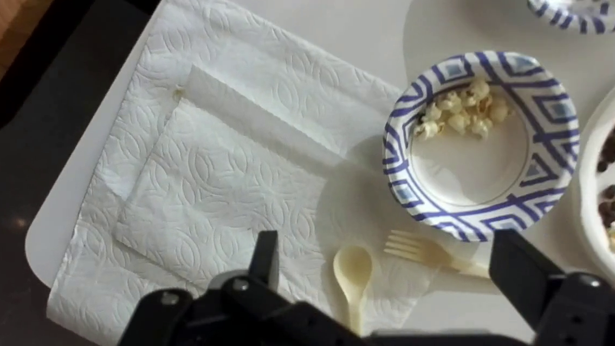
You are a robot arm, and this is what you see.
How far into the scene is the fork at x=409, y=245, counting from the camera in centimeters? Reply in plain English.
35.8 cm.
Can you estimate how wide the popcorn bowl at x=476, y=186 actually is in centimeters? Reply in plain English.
Roughly 14.7 cm.
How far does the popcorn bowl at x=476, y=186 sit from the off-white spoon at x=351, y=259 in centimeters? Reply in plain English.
Roughly 12.8 cm.
